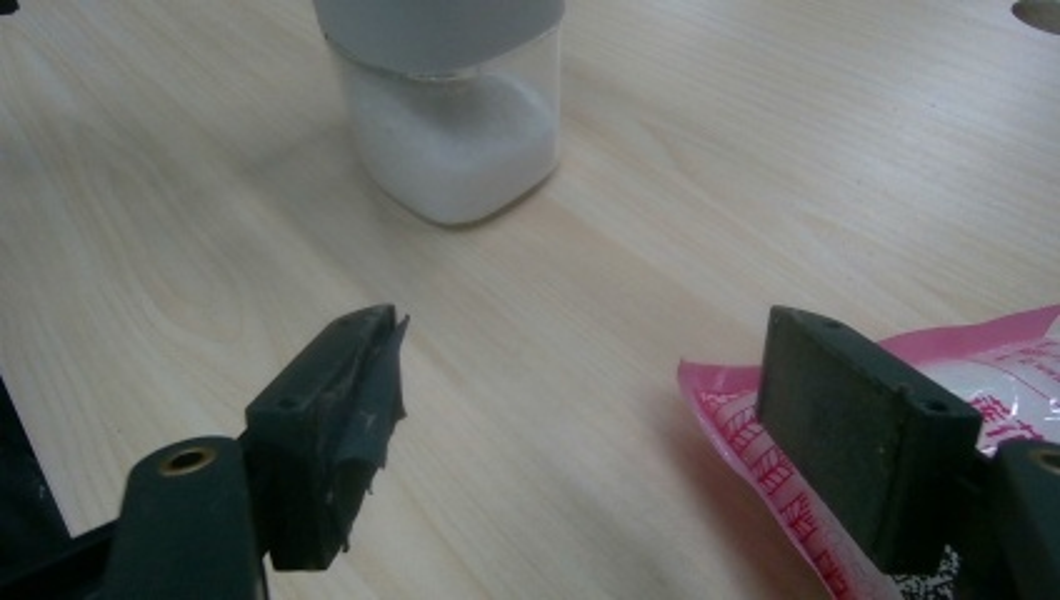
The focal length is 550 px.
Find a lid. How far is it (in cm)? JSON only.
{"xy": [406, 36], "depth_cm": 16.1}
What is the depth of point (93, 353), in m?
0.18
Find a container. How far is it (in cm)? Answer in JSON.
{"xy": [446, 66], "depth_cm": 16.7}
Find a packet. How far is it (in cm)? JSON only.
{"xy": [991, 361], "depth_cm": 12.5}
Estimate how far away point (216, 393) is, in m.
0.17
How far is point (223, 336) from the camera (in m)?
0.19
